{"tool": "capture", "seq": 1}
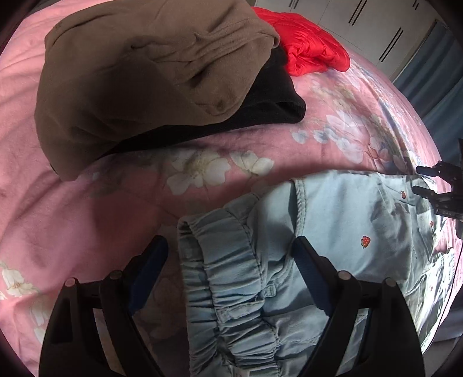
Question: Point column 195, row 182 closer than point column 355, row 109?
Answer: yes

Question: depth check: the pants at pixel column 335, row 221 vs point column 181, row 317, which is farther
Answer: the pants at pixel column 335, row 221

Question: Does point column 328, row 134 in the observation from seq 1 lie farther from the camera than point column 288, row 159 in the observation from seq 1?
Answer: yes

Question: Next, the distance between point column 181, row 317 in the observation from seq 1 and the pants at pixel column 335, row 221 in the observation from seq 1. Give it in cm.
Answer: 12.7 cm

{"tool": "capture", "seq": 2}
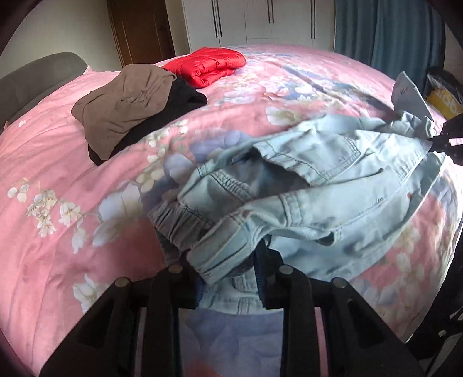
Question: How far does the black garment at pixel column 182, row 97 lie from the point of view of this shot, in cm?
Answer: 32.3 cm

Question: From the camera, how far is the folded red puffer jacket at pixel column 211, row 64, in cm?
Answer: 39.8 cm

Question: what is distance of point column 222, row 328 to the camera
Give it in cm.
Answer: 10.7 cm

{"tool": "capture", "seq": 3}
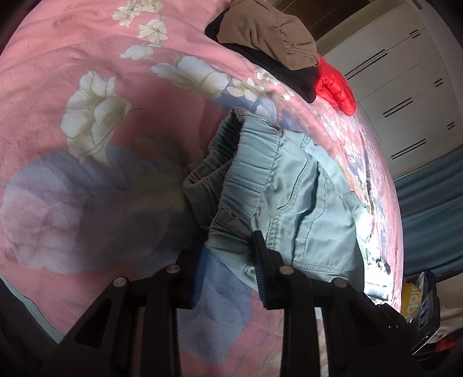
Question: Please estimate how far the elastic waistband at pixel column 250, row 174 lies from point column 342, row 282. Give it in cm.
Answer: 8.3 cm

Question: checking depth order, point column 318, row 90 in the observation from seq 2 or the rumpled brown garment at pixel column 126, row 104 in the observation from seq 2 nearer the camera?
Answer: the rumpled brown garment at pixel column 126, row 104 in the observation from seq 2

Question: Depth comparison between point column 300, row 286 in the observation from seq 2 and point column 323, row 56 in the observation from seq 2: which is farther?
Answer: point column 323, row 56 in the observation from seq 2

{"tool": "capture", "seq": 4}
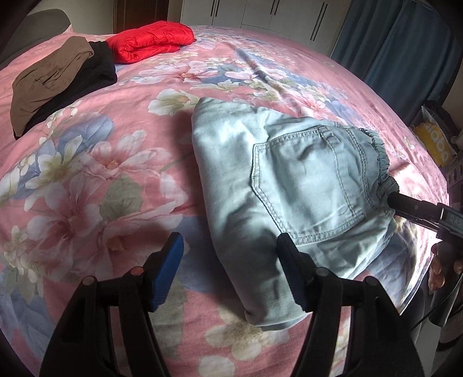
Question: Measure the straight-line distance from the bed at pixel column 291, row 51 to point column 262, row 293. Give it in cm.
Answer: 83.8 cm

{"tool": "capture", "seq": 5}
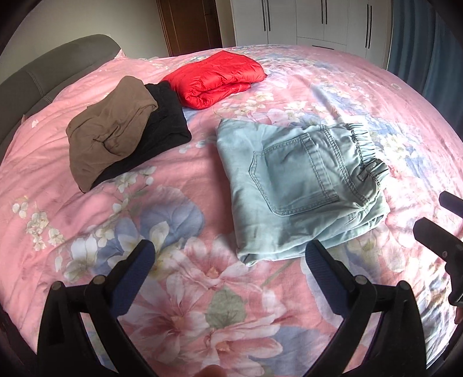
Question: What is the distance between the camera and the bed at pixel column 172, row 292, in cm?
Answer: 16.2 cm

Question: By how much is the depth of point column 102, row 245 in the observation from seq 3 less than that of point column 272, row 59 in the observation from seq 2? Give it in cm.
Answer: 49.6 cm

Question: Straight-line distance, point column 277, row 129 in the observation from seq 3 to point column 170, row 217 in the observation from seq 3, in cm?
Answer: 9.6 cm

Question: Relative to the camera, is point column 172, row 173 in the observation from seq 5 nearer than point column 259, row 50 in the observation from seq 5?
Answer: yes

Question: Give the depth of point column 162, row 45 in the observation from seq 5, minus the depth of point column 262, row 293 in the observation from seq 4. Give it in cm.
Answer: 205.3 cm

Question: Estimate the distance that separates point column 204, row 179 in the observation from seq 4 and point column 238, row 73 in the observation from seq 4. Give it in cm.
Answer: 29.3 cm

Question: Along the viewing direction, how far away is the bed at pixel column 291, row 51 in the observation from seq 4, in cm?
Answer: 57.0 cm

